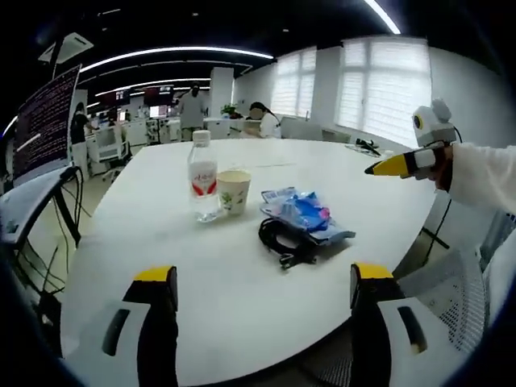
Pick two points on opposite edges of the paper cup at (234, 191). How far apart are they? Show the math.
Actual span ≈ 10.4 cm
Edges: (234, 168), (234, 214)
Apparent span = 214 − 168 = 46 px
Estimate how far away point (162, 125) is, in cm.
302.0
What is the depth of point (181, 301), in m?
0.175
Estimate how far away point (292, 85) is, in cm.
376.5
